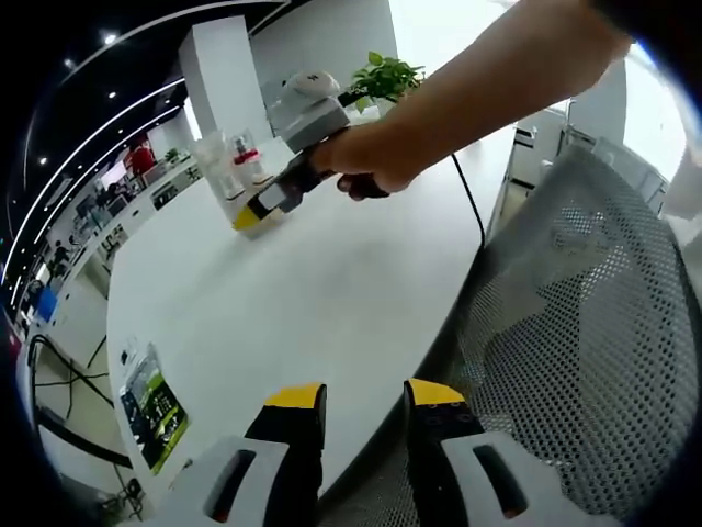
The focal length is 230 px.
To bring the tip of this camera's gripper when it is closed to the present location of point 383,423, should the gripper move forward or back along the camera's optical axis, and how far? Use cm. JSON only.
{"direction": "forward", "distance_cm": 2.2}

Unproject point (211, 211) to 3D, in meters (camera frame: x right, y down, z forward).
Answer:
(-0.374, -0.164, 0.473)

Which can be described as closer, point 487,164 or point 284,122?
point 284,122

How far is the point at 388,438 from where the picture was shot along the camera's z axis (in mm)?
145

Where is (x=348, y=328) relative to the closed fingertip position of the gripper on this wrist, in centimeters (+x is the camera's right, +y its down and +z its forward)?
(-0.9, -0.4, 8.2)

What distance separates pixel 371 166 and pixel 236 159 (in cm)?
23.2

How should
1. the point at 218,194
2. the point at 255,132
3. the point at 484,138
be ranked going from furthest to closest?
the point at 255,132, the point at 484,138, the point at 218,194

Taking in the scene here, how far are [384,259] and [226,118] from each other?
278.2cm

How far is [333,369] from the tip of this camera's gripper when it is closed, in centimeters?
6.6

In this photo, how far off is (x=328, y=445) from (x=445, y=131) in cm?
26.1

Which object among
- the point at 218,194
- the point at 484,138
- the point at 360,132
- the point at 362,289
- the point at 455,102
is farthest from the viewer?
the point at 484,138

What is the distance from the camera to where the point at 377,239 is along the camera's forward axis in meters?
0.287

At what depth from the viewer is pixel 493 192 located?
13.28 inches

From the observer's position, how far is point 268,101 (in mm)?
2472

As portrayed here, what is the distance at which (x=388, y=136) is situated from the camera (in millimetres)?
167

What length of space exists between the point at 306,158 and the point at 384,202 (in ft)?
0.588

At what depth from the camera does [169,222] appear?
0.523m

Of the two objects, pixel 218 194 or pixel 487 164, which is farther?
pixel 487 164

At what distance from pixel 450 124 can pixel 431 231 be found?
15.2cm

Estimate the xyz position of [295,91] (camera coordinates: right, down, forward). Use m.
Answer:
(-0.058, -0.165, 0.151)

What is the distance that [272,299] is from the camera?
24.4cm

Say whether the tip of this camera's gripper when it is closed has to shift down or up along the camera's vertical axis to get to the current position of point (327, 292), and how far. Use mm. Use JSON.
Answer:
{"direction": "up", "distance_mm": 34}

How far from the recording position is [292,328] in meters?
0.214

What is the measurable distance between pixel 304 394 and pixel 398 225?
0.828ft

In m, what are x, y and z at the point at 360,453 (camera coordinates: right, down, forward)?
(-0.001, 0.127, 0.132)

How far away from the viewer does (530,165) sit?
1666 mm

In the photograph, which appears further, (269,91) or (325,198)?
(269,91)
